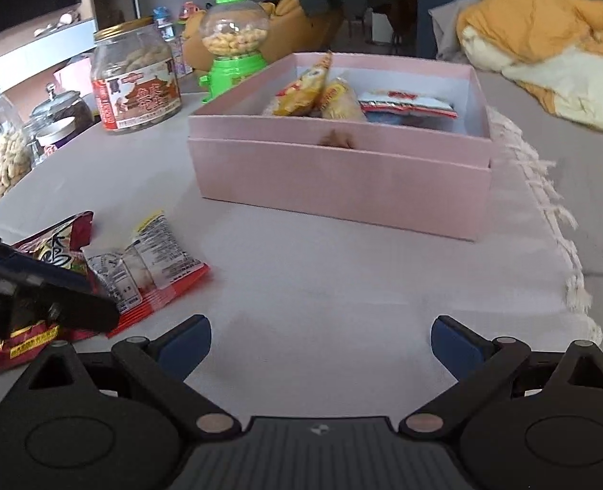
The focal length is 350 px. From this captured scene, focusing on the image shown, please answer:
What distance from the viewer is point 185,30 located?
57.16 inches

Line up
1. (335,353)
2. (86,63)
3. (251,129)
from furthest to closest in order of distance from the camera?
(86,63) → (251,129) → (335,353)

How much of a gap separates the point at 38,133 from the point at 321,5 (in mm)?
1114

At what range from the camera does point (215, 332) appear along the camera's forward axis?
0.172 metres

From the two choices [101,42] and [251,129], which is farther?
[101,42]

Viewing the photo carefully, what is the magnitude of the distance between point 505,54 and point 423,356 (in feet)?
3.052

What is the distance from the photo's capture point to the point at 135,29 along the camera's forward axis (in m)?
0.348

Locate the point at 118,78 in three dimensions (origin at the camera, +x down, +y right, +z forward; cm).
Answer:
(-20.0, -22.7, 36.0)

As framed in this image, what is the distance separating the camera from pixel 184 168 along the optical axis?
1.013ft

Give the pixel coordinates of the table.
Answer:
[339, 275]

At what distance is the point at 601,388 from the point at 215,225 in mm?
228

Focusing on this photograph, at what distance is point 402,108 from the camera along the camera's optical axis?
260mm

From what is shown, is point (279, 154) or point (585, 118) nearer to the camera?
point (279, 154)

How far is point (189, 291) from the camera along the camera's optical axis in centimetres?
19.4

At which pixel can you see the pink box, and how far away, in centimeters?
[344, 180], 21.0 centimeters

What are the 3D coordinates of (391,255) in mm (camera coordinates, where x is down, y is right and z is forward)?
(6, 52, 202)

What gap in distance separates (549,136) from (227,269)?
0.572m

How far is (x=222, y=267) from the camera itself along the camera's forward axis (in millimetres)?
207

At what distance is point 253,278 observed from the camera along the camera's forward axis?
0.199 meters
